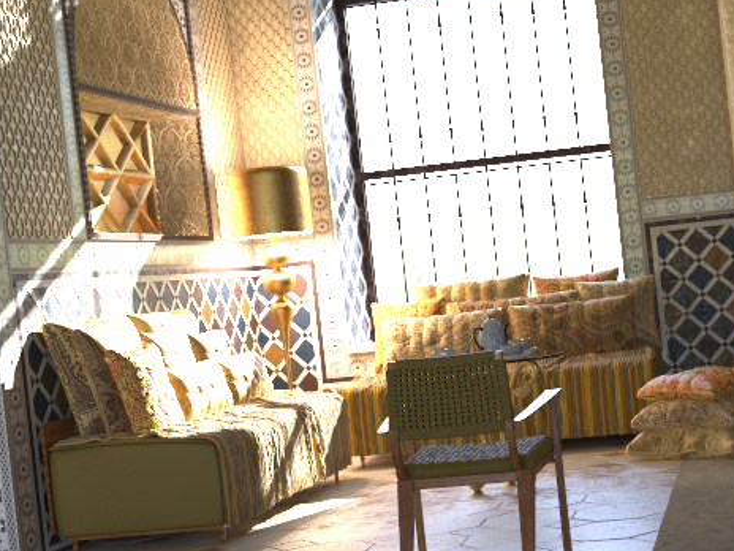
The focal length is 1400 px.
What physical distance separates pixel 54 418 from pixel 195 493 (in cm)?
128

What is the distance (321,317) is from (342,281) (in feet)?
1.36

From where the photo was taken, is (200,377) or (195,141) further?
(195,141)

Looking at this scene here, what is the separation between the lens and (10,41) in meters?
10.1

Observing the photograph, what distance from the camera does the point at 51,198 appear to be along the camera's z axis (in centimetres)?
1036

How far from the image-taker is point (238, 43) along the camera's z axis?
46.7ft

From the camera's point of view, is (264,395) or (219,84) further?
(219,84)

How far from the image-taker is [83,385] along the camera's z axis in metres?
9.96

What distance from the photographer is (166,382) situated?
10.1 m

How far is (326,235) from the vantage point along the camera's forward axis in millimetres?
14028

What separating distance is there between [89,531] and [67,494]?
0.29m

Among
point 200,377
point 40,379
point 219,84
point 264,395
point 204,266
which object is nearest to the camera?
point 40,379

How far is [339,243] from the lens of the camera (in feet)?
46.3

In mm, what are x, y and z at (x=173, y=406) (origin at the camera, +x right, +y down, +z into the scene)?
(-1344, 916, 10025)

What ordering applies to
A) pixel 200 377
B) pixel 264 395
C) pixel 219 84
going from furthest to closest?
pixel 219 84 → pixel 264 395 → pixel 200 377

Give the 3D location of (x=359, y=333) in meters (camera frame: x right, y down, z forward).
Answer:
(-0.07, 0.59, 14.48)

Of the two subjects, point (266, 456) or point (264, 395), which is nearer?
point (266, 456)

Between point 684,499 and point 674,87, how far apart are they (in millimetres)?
5304

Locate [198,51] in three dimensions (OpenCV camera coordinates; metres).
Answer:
(-1.56, -2.09, 13.40)

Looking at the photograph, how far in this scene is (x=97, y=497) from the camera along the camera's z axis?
9.64 meters

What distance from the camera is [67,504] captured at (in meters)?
9.71

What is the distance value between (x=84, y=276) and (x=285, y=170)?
285 cm

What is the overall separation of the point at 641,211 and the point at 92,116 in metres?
5.07
